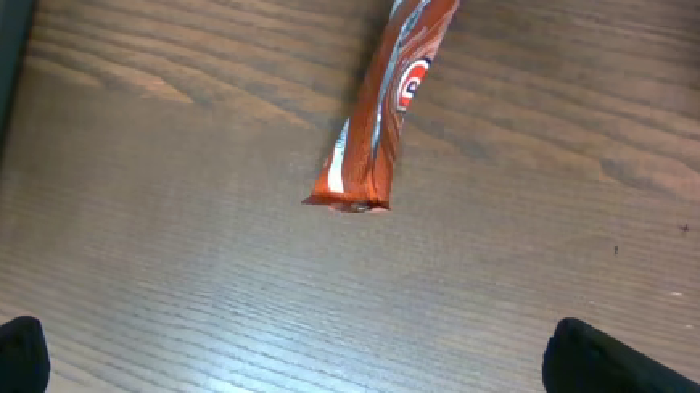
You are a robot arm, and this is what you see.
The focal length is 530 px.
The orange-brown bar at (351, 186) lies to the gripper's right.
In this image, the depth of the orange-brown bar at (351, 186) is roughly 26.8 centimeters.
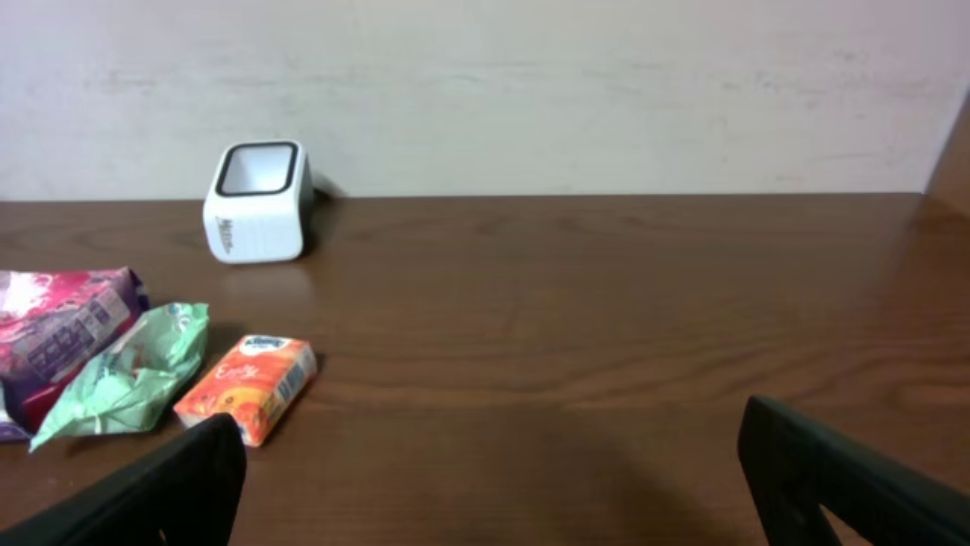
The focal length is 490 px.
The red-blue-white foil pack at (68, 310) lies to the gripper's left.
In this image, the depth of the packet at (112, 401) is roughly 28.0 centimeters.
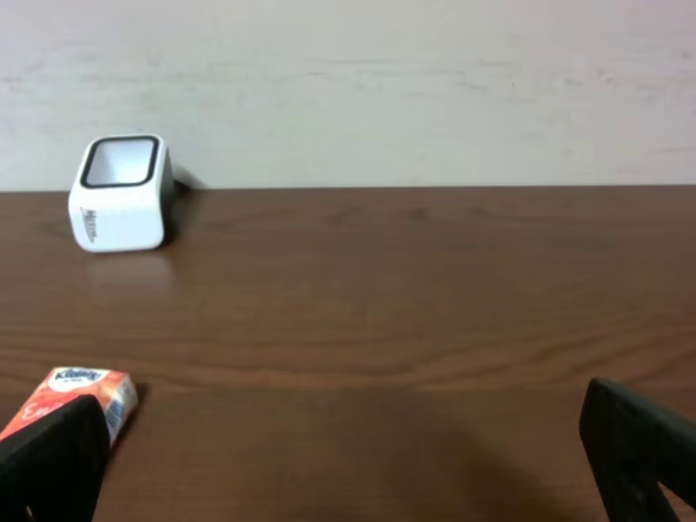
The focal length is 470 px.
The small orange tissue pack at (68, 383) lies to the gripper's left.
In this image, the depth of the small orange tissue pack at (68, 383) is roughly 29.1 centimeters.
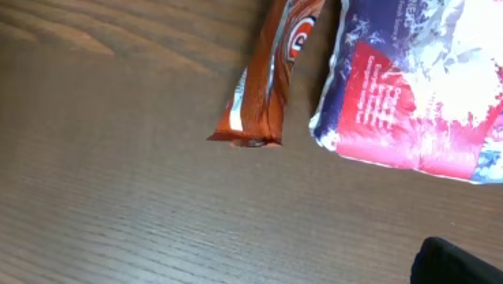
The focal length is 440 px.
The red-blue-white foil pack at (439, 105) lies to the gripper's right.
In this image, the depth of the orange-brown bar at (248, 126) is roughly 26.8 centimeters.
